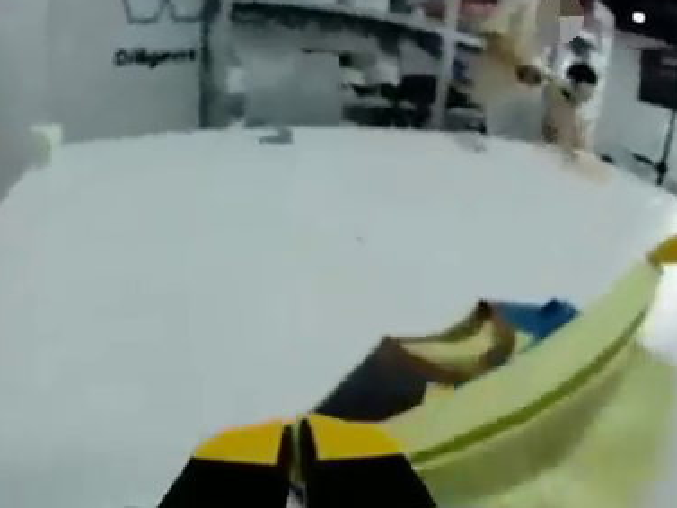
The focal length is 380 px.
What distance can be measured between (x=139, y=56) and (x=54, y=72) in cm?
56.7

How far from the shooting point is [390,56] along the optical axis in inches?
100.93

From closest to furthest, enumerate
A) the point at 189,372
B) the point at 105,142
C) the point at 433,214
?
the point at 189,372, the point at 433,214, the point at 105,142

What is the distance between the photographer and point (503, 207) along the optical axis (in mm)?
636

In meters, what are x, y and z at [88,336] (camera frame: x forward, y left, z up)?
(0.249, 0.194, -0.066)

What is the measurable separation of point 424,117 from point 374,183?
2.096 m

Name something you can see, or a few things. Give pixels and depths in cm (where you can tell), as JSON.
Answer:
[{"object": "pale yellow-green garment", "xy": [552, 377]}, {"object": "wide white table", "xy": [211, 270], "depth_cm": 35.5}]

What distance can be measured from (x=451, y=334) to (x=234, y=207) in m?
0.319

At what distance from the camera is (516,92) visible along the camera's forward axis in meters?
1.427

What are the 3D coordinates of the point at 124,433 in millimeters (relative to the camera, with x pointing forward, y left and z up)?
(188, 127, -111)

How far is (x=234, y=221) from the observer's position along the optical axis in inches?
17.73

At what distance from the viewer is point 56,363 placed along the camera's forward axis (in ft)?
0.712

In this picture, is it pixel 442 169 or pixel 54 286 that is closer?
pixel 54 286

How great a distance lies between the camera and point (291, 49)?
95.08 inches

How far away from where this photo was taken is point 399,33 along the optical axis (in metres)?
2.750

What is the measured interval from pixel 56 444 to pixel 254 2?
219.1cm

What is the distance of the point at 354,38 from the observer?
8.535ft

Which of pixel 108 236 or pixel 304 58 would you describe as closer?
pixel 108 236
